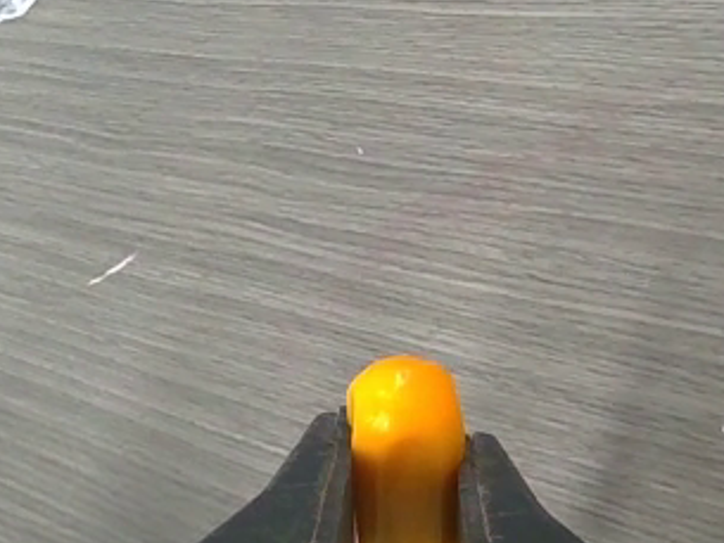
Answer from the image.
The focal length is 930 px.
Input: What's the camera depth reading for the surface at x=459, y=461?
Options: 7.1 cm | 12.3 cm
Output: 12.3 cm
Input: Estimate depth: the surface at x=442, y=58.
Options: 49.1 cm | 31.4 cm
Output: 31.4 cm
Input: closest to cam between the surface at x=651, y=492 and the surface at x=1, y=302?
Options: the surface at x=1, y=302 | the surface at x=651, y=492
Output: the surface at x=651, y=492
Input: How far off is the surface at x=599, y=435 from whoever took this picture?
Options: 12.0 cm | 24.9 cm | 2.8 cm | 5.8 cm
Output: 24.9 cm
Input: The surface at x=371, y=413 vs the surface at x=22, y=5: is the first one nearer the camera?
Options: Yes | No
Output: Yes
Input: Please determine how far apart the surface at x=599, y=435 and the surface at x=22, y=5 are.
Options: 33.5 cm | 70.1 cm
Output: 33.5 cm
